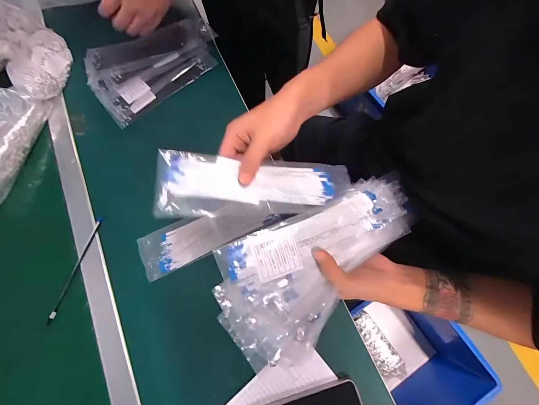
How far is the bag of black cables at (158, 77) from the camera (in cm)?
52.1
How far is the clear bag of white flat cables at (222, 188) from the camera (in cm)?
30.3
